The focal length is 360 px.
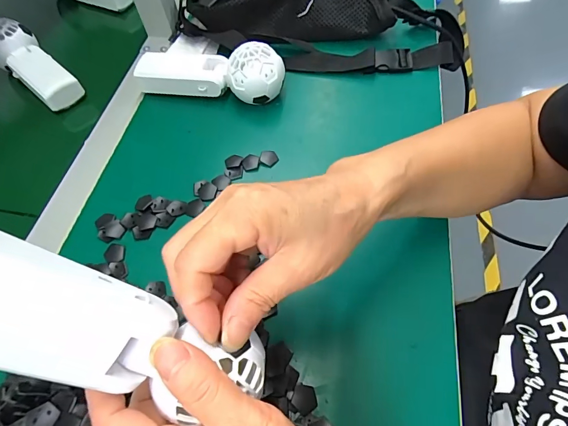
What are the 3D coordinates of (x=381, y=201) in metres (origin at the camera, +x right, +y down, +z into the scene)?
(0.056, -0.006, 0.207)

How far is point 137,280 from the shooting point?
31.1cm

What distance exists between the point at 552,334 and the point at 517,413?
0.04 m

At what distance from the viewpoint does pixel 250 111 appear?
41.2cm

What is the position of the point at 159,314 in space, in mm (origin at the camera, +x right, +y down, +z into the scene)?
(-61, 50, 177)

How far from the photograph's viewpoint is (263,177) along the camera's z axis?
36.5cm

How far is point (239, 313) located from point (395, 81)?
0.35 metres

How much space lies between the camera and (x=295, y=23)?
0.45 m

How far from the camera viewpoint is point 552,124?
9.69 inches

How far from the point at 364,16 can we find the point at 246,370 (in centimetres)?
42.0

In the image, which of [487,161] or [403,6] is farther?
[403,6]

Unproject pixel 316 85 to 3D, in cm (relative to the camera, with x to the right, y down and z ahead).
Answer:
(3.8, -15.2, 42.9)

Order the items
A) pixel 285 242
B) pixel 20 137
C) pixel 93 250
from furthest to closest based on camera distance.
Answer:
pixel 20 137 → pixel 93 250 → pixel 285 242

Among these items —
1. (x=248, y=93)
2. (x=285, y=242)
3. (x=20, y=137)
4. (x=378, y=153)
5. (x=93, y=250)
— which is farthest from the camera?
(x=20, y=137)

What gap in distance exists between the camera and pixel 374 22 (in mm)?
434

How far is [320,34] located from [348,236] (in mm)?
357

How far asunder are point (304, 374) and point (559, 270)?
0.575 ft

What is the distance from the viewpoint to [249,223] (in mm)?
170

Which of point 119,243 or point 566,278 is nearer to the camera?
point 566,278

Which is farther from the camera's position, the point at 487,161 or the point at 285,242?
the point at 487,161

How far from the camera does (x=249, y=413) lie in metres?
0.16

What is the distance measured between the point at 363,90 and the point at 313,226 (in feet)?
0.97

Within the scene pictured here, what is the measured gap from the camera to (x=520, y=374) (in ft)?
0.63
